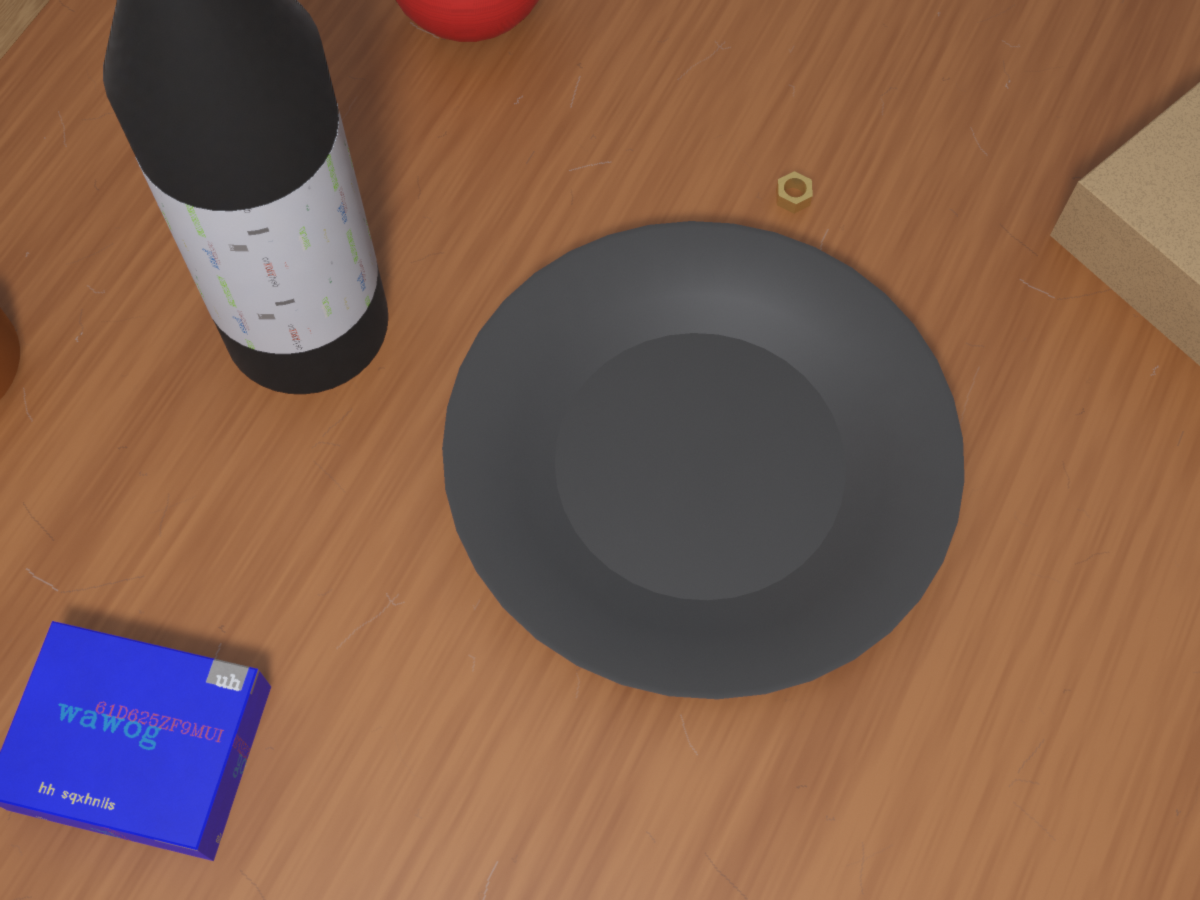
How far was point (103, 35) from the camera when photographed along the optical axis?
2.476ft

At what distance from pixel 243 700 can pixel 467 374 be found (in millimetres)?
168

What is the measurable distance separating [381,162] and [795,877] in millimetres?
383

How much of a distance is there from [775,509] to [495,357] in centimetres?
14.0

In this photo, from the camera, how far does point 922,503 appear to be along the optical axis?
63.6 cm

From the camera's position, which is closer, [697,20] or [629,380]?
[629,380]

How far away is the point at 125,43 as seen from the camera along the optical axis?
1.597 feet

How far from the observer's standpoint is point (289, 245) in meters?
0.566

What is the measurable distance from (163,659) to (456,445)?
0.148 meters

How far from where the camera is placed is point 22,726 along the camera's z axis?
22.96 inches

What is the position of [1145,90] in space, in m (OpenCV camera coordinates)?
(0.272, -0.179, 0.745)

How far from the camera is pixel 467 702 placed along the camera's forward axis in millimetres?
618

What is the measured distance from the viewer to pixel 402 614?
2.076 feet

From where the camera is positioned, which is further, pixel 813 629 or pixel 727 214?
pixel 727 214

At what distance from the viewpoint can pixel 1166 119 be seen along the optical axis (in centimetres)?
68.2

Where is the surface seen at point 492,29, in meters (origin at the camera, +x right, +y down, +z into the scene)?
(-0.052, -0.203, 0.723)

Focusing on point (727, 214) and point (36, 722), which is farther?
point (727, 214)
